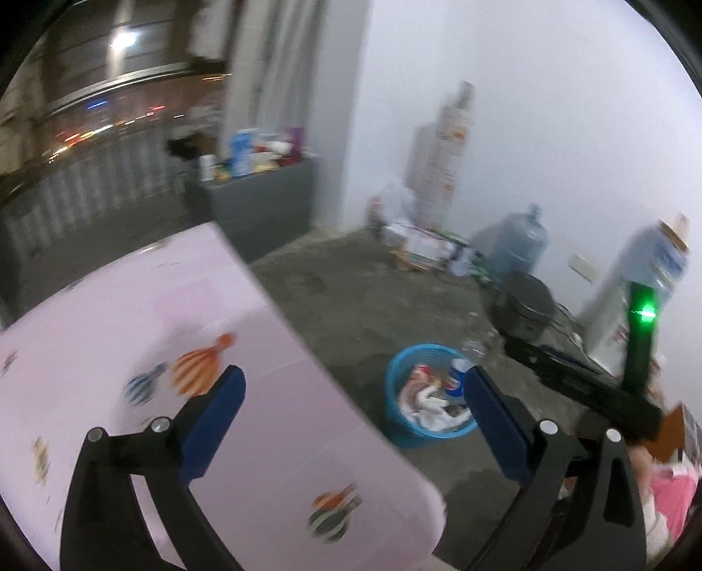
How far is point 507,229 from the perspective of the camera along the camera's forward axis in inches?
46.07

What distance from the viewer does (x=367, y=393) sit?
749mm

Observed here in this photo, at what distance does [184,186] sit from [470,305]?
4.495 feet

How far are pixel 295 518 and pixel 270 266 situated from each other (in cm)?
107.1

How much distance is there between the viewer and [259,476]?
0.583 ft

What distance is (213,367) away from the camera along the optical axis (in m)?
0.250

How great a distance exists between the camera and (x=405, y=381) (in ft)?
2.074

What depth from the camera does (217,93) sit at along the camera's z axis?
3.644 ft

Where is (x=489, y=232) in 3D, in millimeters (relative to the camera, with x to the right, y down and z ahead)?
(800, -364, 1377)

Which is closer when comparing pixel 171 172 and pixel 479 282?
pixel 479 282

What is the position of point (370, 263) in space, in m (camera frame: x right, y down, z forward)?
(0.098, -0.153, 1.258)

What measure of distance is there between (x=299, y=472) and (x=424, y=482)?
11.3 cm

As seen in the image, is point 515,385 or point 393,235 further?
point 393,235

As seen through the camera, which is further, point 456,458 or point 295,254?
point 295,254

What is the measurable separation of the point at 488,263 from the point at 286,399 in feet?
4.483

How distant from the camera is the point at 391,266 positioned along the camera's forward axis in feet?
4.155

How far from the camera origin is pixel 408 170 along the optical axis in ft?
4.975

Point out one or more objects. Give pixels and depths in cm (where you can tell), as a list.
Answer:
- pink table [131, 333]: 25.5 cm
- blue trash basket [395, 421]: 56.2 cm
- water jug [521, 242]
- dark pot [524, 307]: 89.5 cm
- grey cabinet [263, 206]: 103.8 cm
- clear plastic bottle [475, 346]
